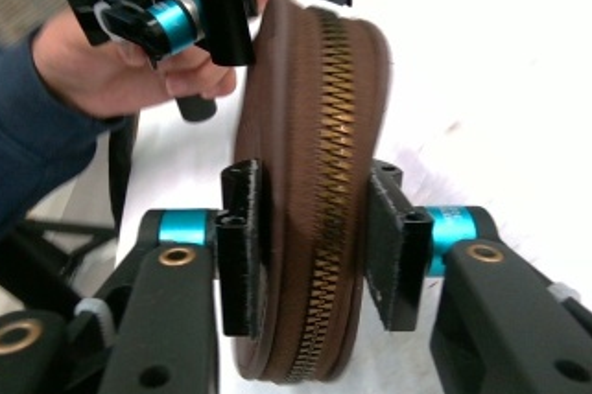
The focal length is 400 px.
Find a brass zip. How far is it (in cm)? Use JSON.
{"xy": [338, 98], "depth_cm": 10.2}
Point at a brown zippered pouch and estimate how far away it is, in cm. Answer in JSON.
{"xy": [318, 74], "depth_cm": 9.7}
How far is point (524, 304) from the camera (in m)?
0.06
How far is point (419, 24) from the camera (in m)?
0.27
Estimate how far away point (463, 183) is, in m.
0.16
